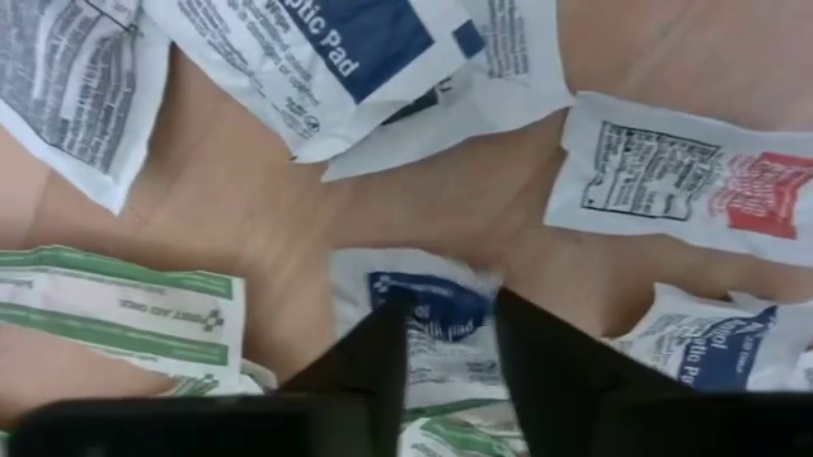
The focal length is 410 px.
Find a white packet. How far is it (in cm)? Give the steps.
Position in the image: (684, 177)
Endpoints: (679, 237), (699, 117)
Apparent size = sqrt((699 - 679)^2 + (237 - 117)^2) = 122 px
Actual size ≈ 2.7 cm
Depth = focal length * actual size / apparent size = 410 * 2.7 / 122 = 9.1 cm
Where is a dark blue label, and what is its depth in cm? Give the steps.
Position in the image: (452, 309)
Endpoints: (415, 325), (436, 277)
Apparent size = sqrt((436 - 415)^2 + (325 - 277)^2) = 52 px
Actual size ≈ 1.3 cm
Depth = focal length * actual size / apparent size = 410 * 1.3 / 52 = 10.2 cm
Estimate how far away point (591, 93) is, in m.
0.083
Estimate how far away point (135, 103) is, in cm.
8.6
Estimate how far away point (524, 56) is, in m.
0.080
